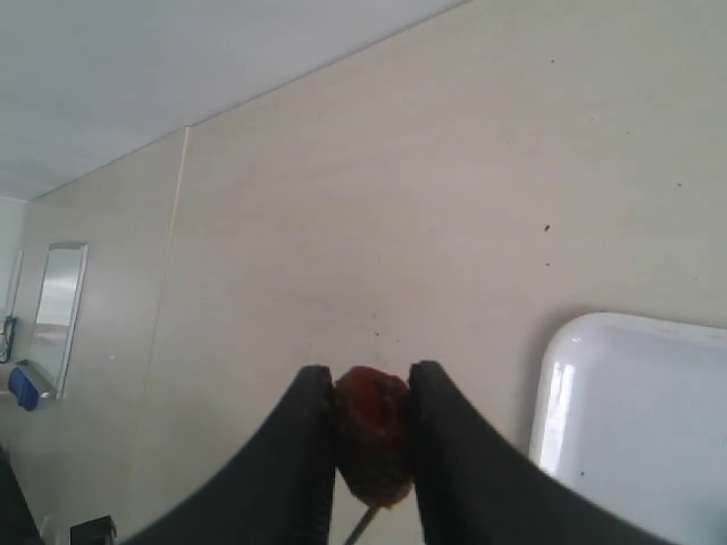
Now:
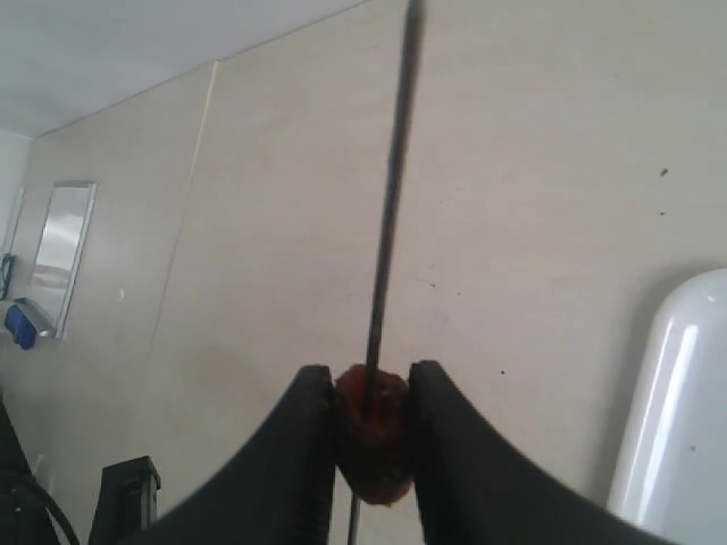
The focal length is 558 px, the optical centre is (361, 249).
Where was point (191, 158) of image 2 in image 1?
[169, 219]
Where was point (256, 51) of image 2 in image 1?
[221, 118]
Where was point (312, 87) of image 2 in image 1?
[269, 152]
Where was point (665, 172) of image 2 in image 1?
[547, 227]
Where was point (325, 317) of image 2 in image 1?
[289, 367]
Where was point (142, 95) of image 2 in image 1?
[125, 160]
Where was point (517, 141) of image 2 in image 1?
[435, 200]
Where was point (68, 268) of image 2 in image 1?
[66, 328]
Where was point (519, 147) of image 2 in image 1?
[437, 205]
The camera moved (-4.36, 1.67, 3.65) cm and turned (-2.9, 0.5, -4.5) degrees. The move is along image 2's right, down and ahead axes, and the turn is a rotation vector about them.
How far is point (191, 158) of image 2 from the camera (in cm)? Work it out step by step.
Match in image 1: (169, 219)
Lens distortion: small
Without the rotation = (169, 219) rotated by (2.9, -0.5, 4.5) degrees = (167, 175)
Disparity in x = 167 - 191 = -24 px
Pixels from centre = 167 - 361 = -194 px
Depth = (focal length · move right - pixels from centre · move ahead) / disparity = (558 · (-4.36) - (-194) · 3.65) / (-24) = (-2432.88 - (-708.1)) / (-24) = -1724.78 / (-24) = 71.9 cm
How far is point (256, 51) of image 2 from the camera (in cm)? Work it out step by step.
Match in image 1: (221, 118)
Lens distortion: small
Without the rotation = (221, 118) rotated by (2.9, -0.5, 4.5) degrees = (226, 77)
Disparity in x = 226 - 256 = -30 px
Pixels from centre = 226 - 361 = -135 px
Depth = (focal length · move right - pixels from centre · move ahead) / disparity = (558 · (-4.36) - (-135) · 3.65) / (-30) = (-2432.88 - (-492.75)) / (-30) = -1940.13 / (-30) = 64.7 cm
